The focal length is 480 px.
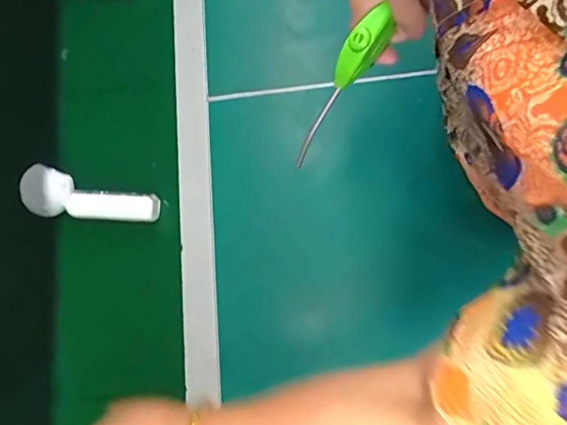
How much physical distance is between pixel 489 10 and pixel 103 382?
1.792 ft

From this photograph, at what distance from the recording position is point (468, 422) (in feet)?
0.801

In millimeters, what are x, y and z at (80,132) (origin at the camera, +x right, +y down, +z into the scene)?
(-272, -108, 612)

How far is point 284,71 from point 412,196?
8.79 inches

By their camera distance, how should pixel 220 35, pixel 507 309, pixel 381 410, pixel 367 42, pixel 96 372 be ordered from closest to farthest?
pixel 507 309 < pixel 381 410 < pixel 367 42 < pixel 96 372 < pixel 220 35

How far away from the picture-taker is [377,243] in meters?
0.612

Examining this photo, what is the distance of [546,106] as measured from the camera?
19.4cm

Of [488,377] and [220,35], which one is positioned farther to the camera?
[220,35]

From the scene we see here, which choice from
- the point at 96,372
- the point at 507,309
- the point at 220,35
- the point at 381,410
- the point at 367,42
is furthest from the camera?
the point at 220,35

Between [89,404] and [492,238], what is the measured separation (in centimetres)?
50.8

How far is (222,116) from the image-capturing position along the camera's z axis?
24.10 inches

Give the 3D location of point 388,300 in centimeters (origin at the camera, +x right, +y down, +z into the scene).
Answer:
(12.1, 10.5, 59.0)

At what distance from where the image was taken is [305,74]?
0.621 metres

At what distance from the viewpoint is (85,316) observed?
566 mm

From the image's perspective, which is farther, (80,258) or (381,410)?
(80,258)

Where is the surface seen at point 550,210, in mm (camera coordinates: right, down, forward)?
(102, 0, 204)

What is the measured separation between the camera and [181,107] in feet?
1.995

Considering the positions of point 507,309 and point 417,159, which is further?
point 417,159

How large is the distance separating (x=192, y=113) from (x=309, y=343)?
0.325 meters

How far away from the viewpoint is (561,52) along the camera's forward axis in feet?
0.655

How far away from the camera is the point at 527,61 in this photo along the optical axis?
0.695 feet

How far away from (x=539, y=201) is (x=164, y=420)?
0.298 meters

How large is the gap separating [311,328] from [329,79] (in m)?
0.309
